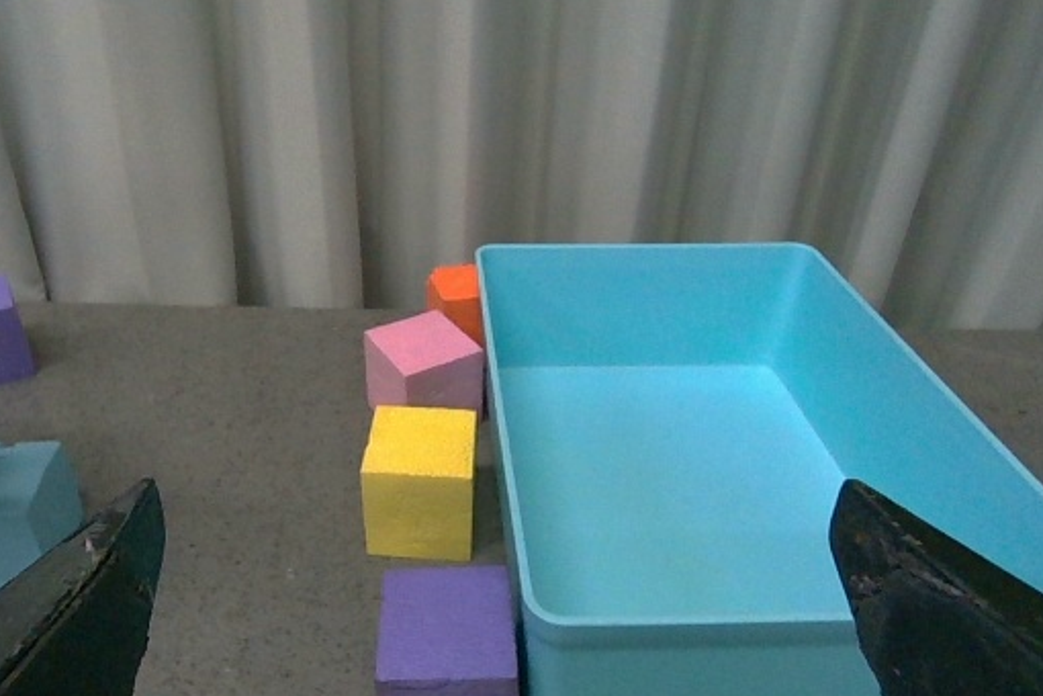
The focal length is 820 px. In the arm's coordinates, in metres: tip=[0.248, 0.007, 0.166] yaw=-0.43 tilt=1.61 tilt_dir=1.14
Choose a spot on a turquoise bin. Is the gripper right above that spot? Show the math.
Turquoise bin: pixel (679, 678)
Where the gripper would land: below the image
Error right in the image ~ 0.093 m
Error up in the image ~ 0.141 m
Image right, in the arm's axes = (cos(yaw), sin(yaw)) = (cos(-0.43), sin(-0.43)) = (0.909, -0.417)
Image up, in the arm's axes = (-sin(yaw), cos(yaw)) = (0.417, 0.909)
Move = error right * image right + error up * image up = 0.093 * (0.909, -0.417) + 0.141 * (0.417, 0.909) = (0.143, 0.089) m
Target = tip + move = (0.248, 0.007) + (0.143, 0.089) = (0.391, 0.096) m
Length of the move = sqrt(0.143**2 + 0.089**2) = 0.168 m
Lined up (within 0.02 m)? 0.168 >= 0.02, so no
